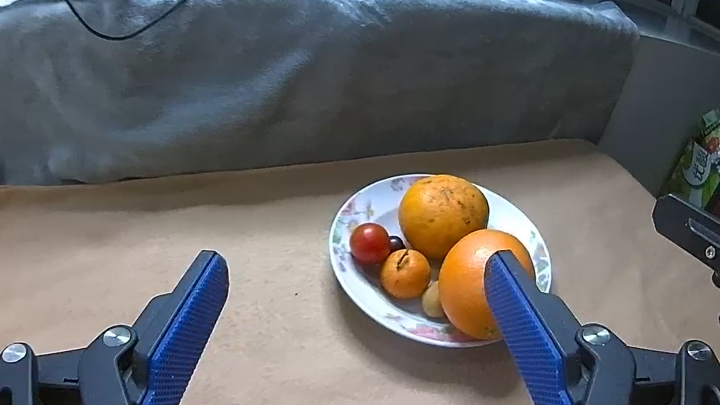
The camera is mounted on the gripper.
Estimate the red tomato located at (369, 240)'s real width, not how big it looks in the image. In centimeters, please. A rough figure will do.
Answer: 3 centimeters
What distance is the red tomato located at (369, 240) from the camera at?
(A) 15 centimeters (B) 28 centimeters (C) 51 centimeters (D) 8 centimeters
Answer: (B)
How long would a straight line from the red tomato located at (369, 240) to the floral white plate located at (376, 202) be?
(A) 1 centimeter (B) 4 centimeters (C) 2 centimeters (D) 6 centimeters
Answer: (D)
